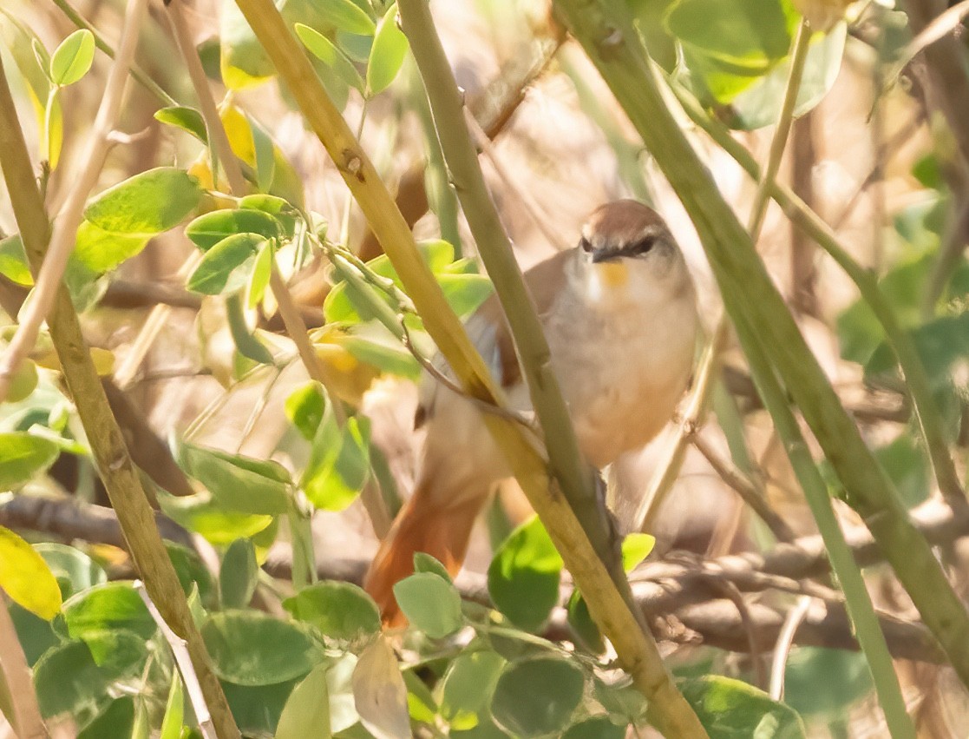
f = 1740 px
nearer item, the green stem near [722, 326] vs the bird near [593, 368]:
The green stem
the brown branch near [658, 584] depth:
48 cm
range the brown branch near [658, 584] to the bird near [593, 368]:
9 cm
